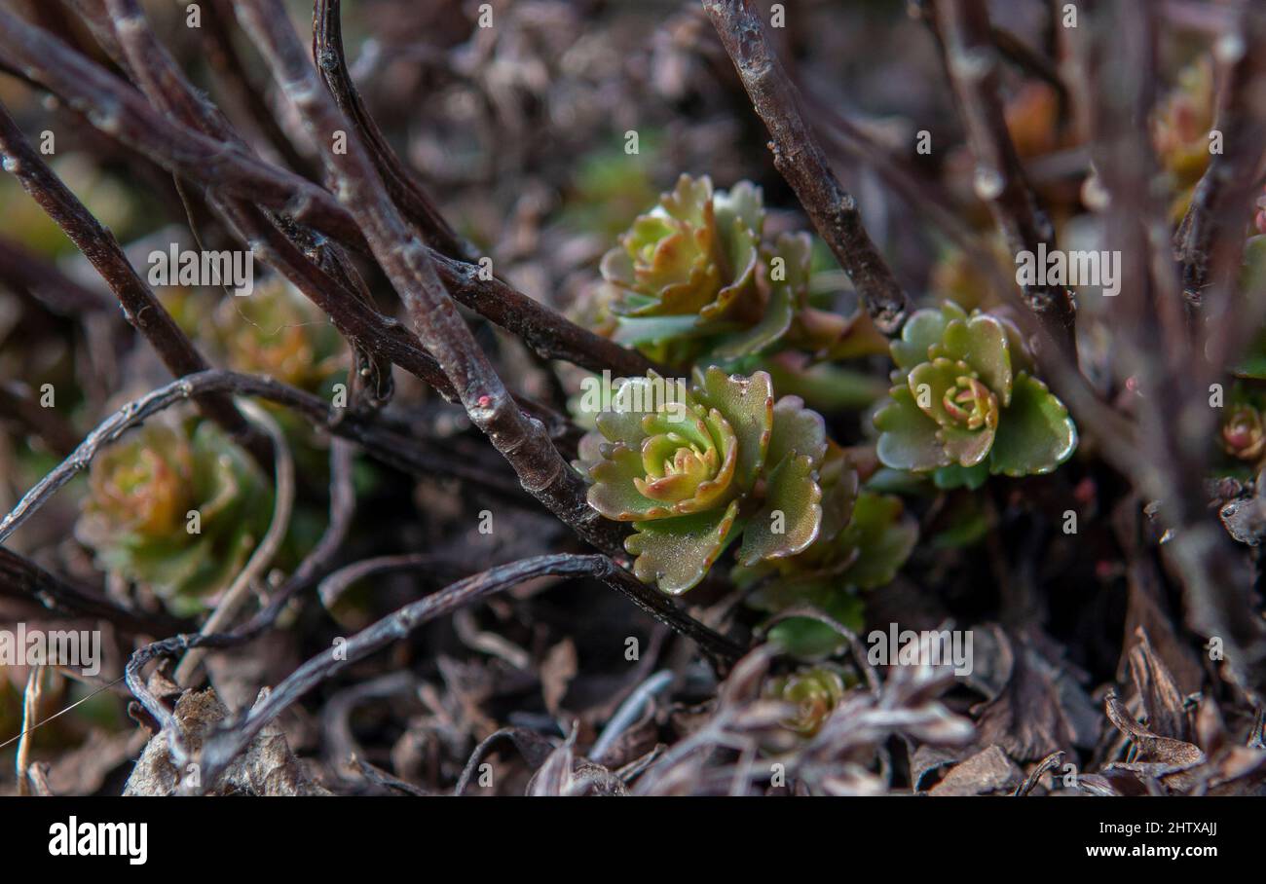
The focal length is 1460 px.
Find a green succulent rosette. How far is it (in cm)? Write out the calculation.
Location: (705, 472)
Edges: (577, 465), (817, 478)
Apparent size = √((817 − 577)² + (478 − 465)²) = 240 px
Physical size ≈ 2.1 cm
Distance = focal length × physical size / apparent size = 1460 × 2.1 / 240 = 12.8 cm
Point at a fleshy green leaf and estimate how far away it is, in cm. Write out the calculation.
Location: (742, 415)
Edges: (716, 366), (760, 470)
Apparent size = √((760 − 716)² + (470 − 366)²) = 113 px
Physical size ≈ 1.0 cm
Distance = focal length × physical size / apparent size = 1460 × 1.0 / 113 = 12.9 cm
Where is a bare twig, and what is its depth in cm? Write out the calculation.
Location: (380, 640)
Edges: (157, 716), (638, 584)
Apparent size = √((638 − 157)² + (716 − 584)²) = 499 px
Physical size ≈ 4.1 cm
Distance = focal length × physical size / apparent size = 1460 × 4.1 / 499 = 12.0 cm
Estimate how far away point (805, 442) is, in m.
0.131
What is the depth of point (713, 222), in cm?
14.0
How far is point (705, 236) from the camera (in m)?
0.139
